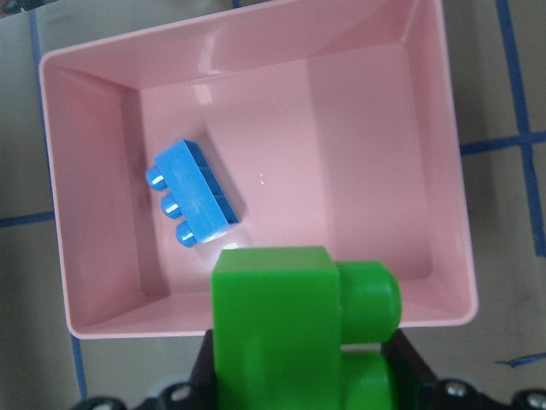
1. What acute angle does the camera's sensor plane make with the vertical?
Approx. 78 degrees
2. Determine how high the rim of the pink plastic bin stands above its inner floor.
Approx. 4 inches
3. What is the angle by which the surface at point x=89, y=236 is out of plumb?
Approx. 4 degrees
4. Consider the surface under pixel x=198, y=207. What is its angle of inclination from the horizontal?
Approx. 1 degree
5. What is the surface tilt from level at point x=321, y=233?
Approx. 0 degrees
